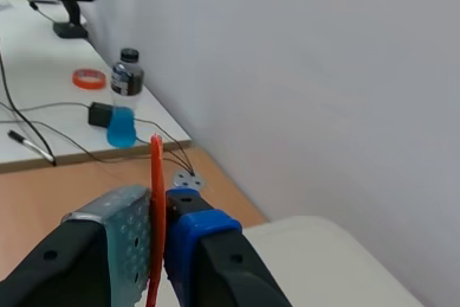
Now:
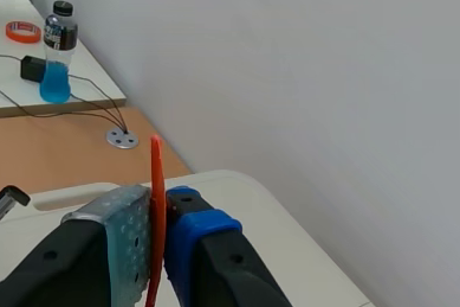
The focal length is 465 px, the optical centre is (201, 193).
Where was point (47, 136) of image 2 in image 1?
[116, 182]
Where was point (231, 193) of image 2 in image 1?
[314, 242]
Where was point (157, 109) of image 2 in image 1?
[224, 150]
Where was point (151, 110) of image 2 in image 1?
[217, 151]
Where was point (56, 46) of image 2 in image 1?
[123, 92]
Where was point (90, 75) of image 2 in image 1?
[155, 118]
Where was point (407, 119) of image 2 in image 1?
out of view
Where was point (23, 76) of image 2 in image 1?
[90, 122]
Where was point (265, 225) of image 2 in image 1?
[355, 277]
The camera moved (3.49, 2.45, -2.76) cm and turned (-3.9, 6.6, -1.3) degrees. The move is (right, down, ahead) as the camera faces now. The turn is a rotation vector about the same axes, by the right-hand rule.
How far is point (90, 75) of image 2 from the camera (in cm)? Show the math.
In image 1: (155, 118)
Lens distortion: small
Without the rotation = (155, 118) rotated by (3.9, -6.6, 1.3) degrees = (101, 82)
Shift in x = 101 - 90 = 11 px
Pixels from centre = 101 - 201 = -100 px
Depth = (focal length * move right - pixels from centre * move ahead) / shift = (465 * 3.49 - (-100) * (-2.76)) / 11 = (1622.85 - 276) / 11 = 1346.85 / 11 = 122.4 cm
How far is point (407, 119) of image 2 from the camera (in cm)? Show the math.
In image 1: out of view, so can't triangulate
Depth ≈ 61.2 cm
